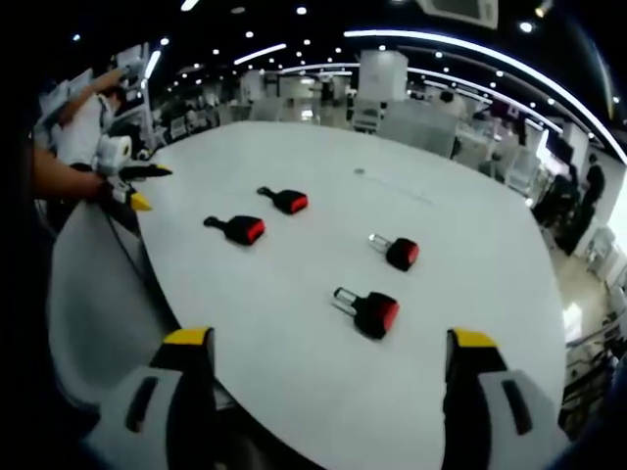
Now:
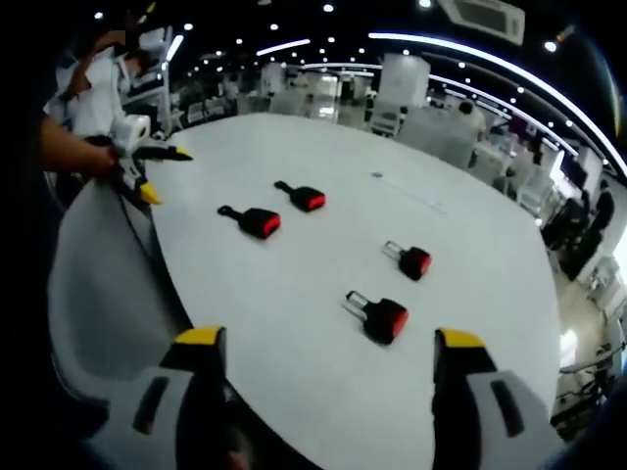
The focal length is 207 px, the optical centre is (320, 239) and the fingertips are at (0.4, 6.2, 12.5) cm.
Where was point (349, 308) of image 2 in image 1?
[337, 305]
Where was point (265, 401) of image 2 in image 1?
[260, 403]
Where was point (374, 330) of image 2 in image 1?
[365, 325]
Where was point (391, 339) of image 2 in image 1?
[383, 333]
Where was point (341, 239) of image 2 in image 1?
[326, 237]
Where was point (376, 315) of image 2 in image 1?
[366, 310]
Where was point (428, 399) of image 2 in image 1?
[439, 398]
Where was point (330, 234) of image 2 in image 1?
[315, 234]
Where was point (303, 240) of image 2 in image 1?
[288, 242]
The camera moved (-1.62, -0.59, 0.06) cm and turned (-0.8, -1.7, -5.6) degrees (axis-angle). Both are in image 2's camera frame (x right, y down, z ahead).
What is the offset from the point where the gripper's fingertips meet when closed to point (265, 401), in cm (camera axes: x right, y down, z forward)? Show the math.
In image 1: (260, 403)
Lens distortion: too large to triangulate
Estimated depth ≈ 16.6 cm
Right of the camera ≈ -5.9 cm
Down from the camera ≈ 17.5 cm
From the fingertips = (right, down, depth) - fingertips = (-5.9, 17.5, 16.6) - (0.4, 6.2, 12.5) = (-6.3, 11.3, 4.1) cm
Between the fingers? no
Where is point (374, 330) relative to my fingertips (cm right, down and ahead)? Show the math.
In image 1: (365, 325)
Lens distortion: too large to triangulate
Estimated depth ≈ 22.9 cm
Right of the camera ≈ 6.6 cm
Down from the camera ≈ 11.1 cm
From the fingertips = (right, down, depth) - fingertips = (6.6, 11.1, 22.9) - (0.4, 6.2, 12.5) = (6.2, 4.9, 10.4) cm
Between the fingers? no
